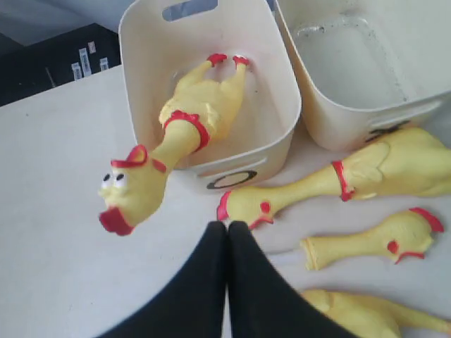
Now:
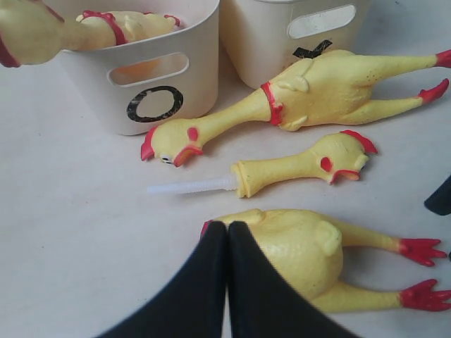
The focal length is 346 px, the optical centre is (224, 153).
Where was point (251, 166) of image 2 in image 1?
[321, 247]
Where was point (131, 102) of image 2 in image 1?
[211, 182]
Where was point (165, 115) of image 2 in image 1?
[238, 182]
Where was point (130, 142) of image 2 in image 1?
[207, 199]
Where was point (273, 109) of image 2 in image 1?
[344, 193]
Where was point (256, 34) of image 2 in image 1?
[332, 121]
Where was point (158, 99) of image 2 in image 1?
[234, 177]
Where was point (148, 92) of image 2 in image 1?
[227, 176]
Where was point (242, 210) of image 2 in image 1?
[310, 281]
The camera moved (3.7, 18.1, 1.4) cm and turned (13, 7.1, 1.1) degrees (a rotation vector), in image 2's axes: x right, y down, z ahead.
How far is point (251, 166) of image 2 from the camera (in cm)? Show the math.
In image 1: (321, 247)
Lens distortion: small
Corrected for the turn = (321, 247) rotated by (-13, -7.1, -1.1) degrees = (285, 333)
Disparity in y = 333 - 166 = 167 px
Pixels from centre = 333 - 153 = 180 px
Depth = (focal length * move down - pixels from centre * move ahead) / disparity = (346 * 18.1 - 180 * 1.4) / 167 = (6262.6 - 252) / 167 = 6010.6 / 167 = 36.0 cm
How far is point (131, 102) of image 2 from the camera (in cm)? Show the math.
In image 1: (211, 182)
Lens distortion: small
Corrected for the turn = (211, 182) rotated by (-13, -7.1, -1.1) degrees = (167, 266)
Disparity in y = 266 - 102 = 164 px
Pixels from centre = 266 - 153 = 113 px
Depth = (focal length * move down - pixels from centre * move ahead) / disparity = (346 * 18.1 - 113 * 1.4) / 164 = (6262.6 - 158.2) / 164 = 6104.4 / 164 = 37.2 cm
